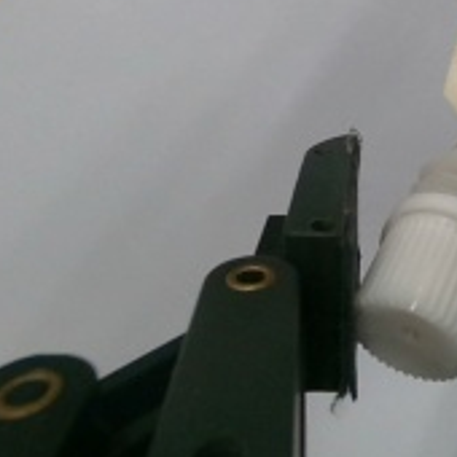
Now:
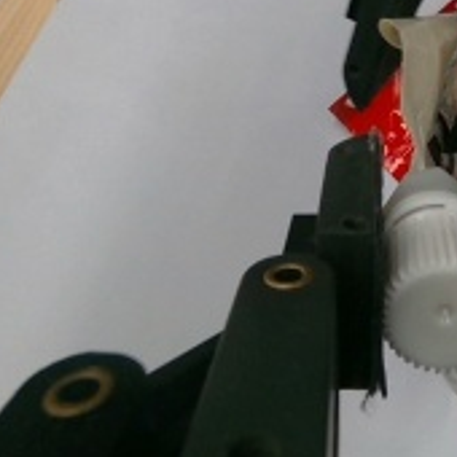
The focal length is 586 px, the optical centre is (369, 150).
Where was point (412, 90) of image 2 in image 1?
moved
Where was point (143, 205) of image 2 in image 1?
[239, 26]
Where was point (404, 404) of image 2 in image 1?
out of view
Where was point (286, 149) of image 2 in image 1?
[407, 7]
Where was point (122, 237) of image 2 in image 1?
[208, 50]
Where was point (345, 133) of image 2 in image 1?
out of view
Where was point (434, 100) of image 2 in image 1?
moved
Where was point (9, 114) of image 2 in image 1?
out of view
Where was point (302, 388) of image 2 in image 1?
on the gripper
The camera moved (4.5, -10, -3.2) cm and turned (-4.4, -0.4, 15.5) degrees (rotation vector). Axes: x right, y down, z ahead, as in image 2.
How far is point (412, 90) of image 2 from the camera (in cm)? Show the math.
Match in image 1: it moved, so can't triangulate
Depth by eye ≈ 10.6 cm
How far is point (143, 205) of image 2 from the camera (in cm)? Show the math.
Match in image 1: (239, 26)
Lens distortion: small
Corrected for the turn = (239, 26) rotated by (4.4, 0.4, -15.5) degrees = (206, 19)
Disparity in y = 19 - 205 = -186 px
Pixels from centre = 19 - 150 = -131 px
Depth = (focal length * move down - pixels from centre * move ahead) / disparity = (586 * (-10) - (-131) * (-3.2)) / (-186) = (-5860 - 419.2) / (-186) = -6279.2 / (-186) = 33.8 cm
